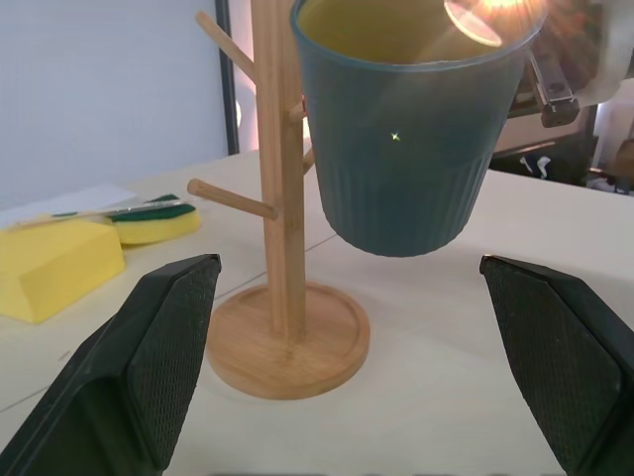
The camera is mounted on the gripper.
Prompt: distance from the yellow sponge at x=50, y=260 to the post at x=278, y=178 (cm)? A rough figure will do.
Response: 23 cm

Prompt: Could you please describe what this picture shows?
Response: A dark teal cup is beside a wooden stand with pegs on a pale tabletop, with yellow sponges to the left and two black gripper fingers in the foreground.

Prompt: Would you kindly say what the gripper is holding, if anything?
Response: Nothing

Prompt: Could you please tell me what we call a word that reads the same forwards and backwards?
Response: A palindrome

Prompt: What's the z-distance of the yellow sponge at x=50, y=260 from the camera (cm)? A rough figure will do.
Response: 33 cm

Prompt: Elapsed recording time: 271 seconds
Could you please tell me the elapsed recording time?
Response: The elapsed recording time is 271 seconds.

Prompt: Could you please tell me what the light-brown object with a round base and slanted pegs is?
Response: A wooden mug tree

